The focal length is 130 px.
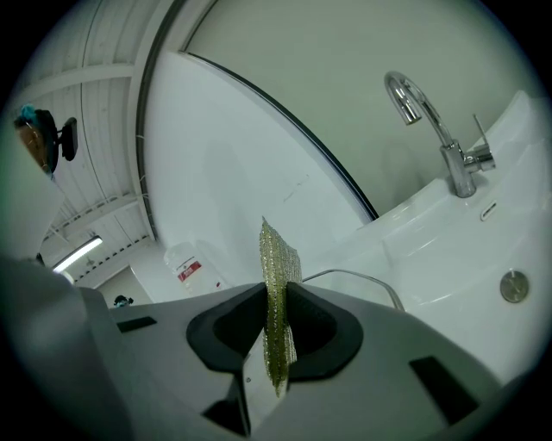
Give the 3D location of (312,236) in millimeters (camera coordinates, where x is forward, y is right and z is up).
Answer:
(399, 111, -52)

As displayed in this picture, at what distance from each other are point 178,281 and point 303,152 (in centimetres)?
115.5

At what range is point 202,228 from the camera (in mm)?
806

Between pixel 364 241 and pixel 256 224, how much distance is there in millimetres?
373

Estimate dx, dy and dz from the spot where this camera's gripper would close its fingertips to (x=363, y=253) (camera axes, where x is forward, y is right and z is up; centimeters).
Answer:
(17.7, 22.1, -3.1)

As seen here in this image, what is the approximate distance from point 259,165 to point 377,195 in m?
0.409

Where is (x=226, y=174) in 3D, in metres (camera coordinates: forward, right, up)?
(0.478, -0.202, 0.181)

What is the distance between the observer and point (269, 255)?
110mm

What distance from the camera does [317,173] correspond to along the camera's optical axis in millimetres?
313

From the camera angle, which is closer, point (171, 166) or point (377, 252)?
point (377, 252)

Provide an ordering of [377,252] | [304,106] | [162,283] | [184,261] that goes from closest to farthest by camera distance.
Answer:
[377,252]
[304,106]
[184,261]
[162,283]

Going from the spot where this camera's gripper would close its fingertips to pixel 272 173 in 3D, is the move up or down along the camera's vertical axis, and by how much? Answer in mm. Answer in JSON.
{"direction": "up", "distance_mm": 194}

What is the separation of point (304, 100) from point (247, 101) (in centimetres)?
20.6

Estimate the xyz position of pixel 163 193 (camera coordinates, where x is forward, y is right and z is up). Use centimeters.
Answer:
(102.1, -111.9, 26.2)

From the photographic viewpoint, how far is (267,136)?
1.094 feet

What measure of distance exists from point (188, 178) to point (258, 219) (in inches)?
20.88

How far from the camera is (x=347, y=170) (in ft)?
1.326

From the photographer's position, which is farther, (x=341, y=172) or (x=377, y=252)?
(x=341, y=172)

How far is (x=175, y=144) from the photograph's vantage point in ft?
1.966

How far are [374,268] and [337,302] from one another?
0.847ft

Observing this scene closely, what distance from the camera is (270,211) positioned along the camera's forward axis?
0.443 metres

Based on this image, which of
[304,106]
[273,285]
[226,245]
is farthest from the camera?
[226,245]

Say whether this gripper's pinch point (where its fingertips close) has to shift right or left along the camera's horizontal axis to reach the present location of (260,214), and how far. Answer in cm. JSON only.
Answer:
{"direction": "left", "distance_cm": 5.4}

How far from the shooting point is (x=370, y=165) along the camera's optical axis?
0.353m

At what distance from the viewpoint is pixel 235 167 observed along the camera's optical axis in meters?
0.440

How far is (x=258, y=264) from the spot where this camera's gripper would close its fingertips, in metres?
0.560

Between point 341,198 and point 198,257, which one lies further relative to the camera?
point 198,257
